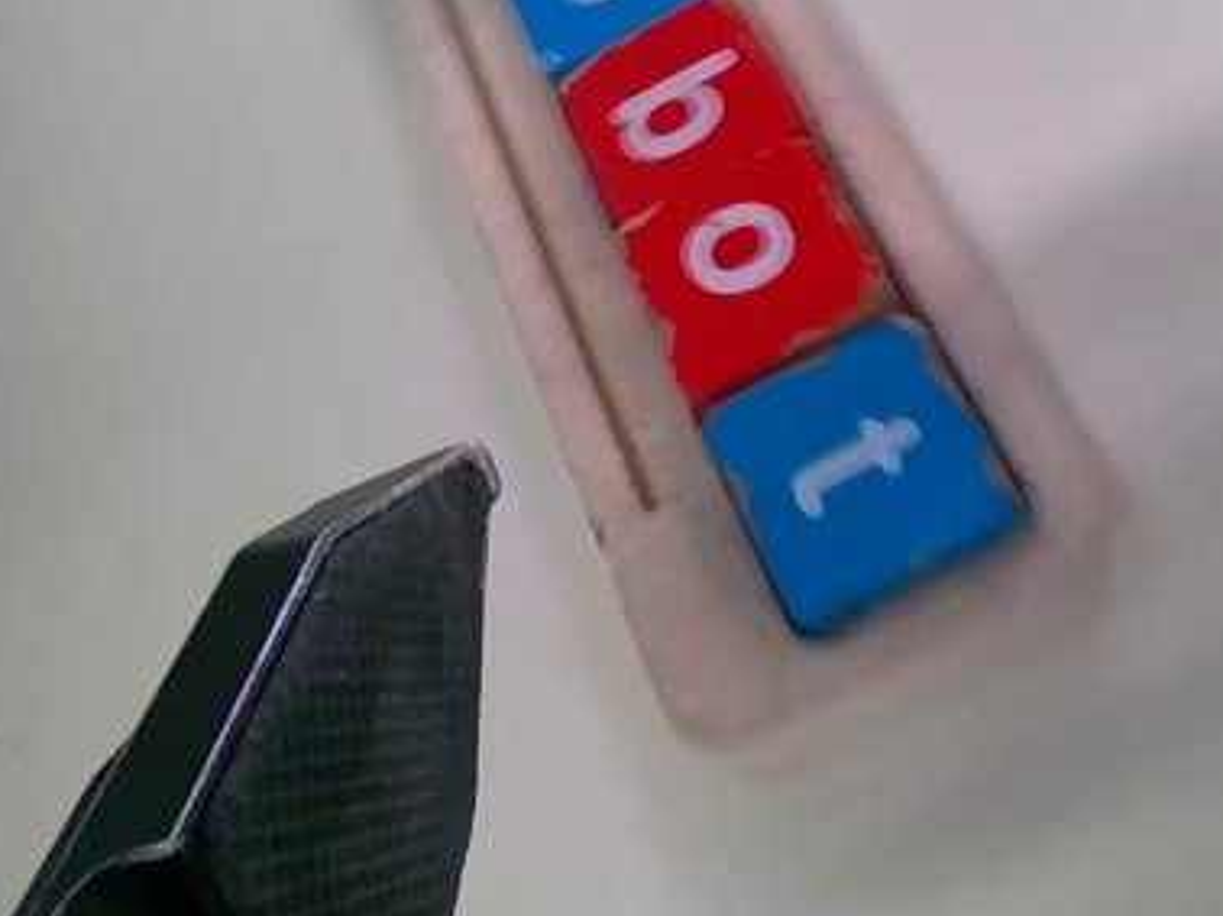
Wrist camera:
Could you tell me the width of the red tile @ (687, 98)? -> About 0.030 meters
